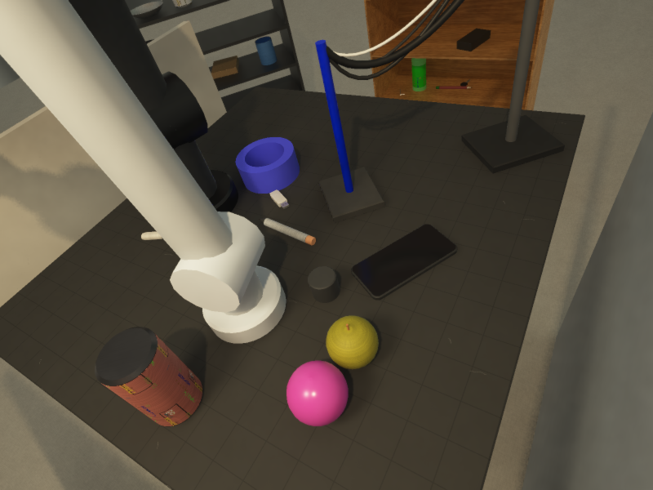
the USB stick @ (279,199) distance from the marker @ (288,231) = 4 in.
the can @ (148,376) depth from viewpoint = 16 in.
depth of the USB stick @ (279,199) = 28 in.
the point at (175,202) depth = 16 in.
the marker @ (288,231) distance from lens = 26 in.
the point at (71,265) vs the phone @ (402,261) closest = The phone @ (402,261).
nearer to lens (the point at (411,131) / the point at (80,293)) = The point at (80,293).
